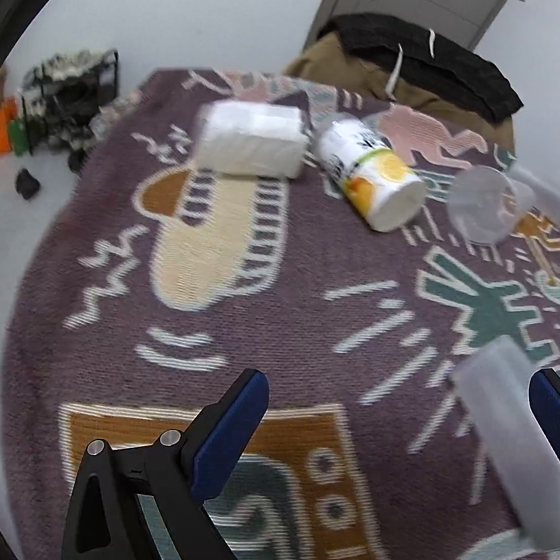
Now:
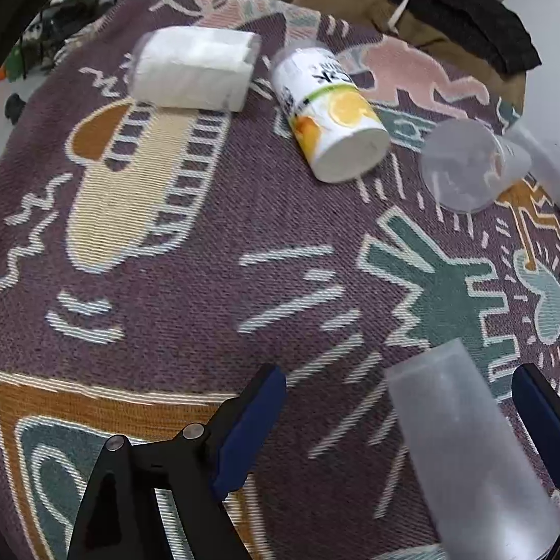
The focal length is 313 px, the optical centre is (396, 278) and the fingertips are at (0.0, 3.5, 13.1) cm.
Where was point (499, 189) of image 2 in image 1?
[513, 223]
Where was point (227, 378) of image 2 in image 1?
[330, 391]
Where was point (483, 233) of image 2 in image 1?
[507, 260]
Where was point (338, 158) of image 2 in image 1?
[388, 209]
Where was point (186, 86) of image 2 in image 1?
[250, 154]
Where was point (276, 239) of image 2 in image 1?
[351, 278]
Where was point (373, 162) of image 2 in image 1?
[413, 212]
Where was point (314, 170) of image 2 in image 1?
[369, 222]
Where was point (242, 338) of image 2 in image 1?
[339, 357]
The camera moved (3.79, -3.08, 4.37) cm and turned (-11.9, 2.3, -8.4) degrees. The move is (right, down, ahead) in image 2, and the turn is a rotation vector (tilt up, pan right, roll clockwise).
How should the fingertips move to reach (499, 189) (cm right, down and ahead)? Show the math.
Match in image 1: (513, 223)
Lens distortion: too large to triangulate
Depth ≈ 26.5 cm
Right of the camera ≈ 9.3 cm
Down from the camera ≈ -8.1 cm
Offset = (right, down, depth) - fingertips = (9.3, -8.1, 26.5) - (0.0, 3.5, 13.1) = (9.3, -11.6, 13.4) cm
Between the fingers? no
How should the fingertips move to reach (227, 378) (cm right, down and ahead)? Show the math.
Match in image 1: (330, 391)
Lens distortion: too large to triangulate
Depth ≈ 14.8 cm
Right of the camera ≈ -9.3 cm
Down from the camera ≈ 5.5 cm
Offset = (right, down, depth) - fingertips = (-9.3, 5.5, 14.8) - (0.0, 3.5, 13.1) = (-9.3, 2.0, 1.7) cm
Between the fingers? no
